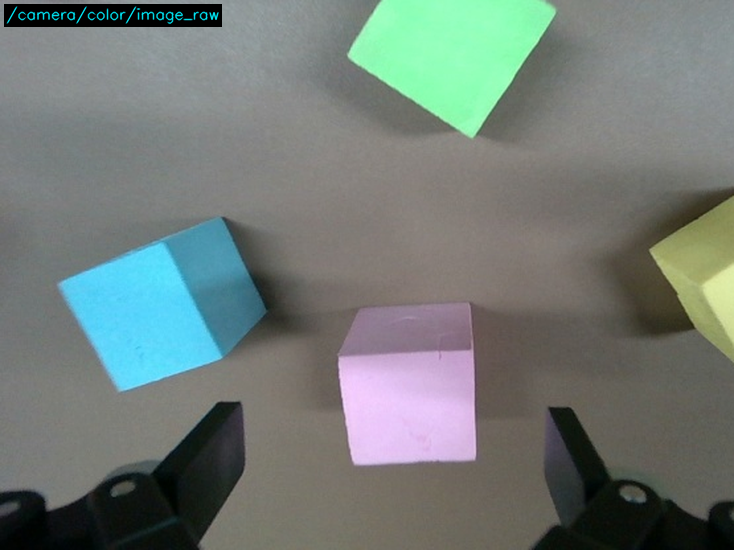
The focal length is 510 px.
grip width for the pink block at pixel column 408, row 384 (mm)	63
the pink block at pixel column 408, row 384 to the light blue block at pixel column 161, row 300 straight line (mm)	120
